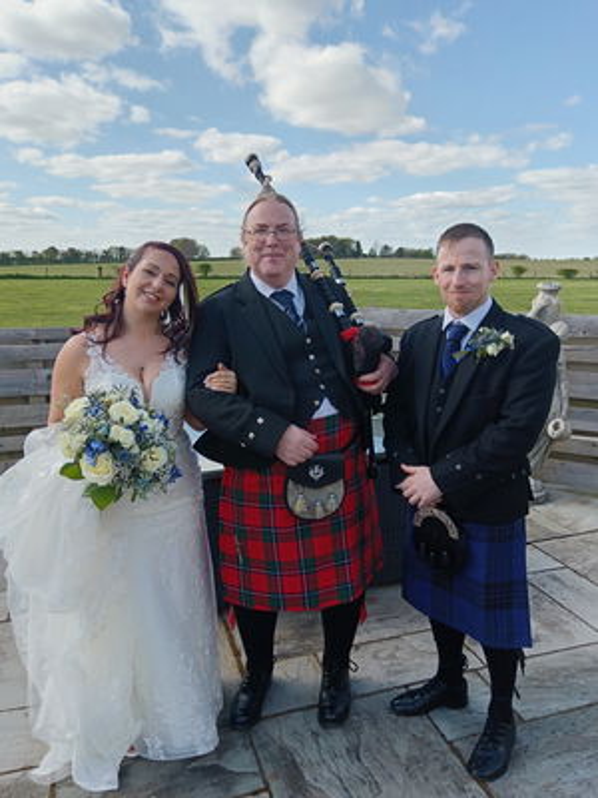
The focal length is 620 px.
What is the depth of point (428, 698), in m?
2.228
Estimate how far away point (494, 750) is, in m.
2.021
